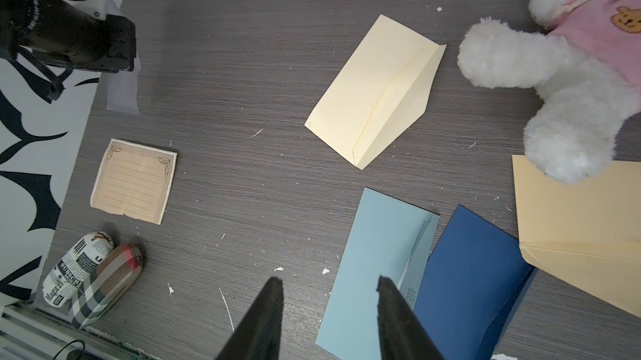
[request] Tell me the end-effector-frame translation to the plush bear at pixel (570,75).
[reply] right by 25.5 cm, up by 3.1 cm, forward by 21.4 cm
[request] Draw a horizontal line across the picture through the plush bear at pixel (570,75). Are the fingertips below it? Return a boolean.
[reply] true
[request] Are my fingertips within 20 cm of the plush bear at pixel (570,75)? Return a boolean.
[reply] false
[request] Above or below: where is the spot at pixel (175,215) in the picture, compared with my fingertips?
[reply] above
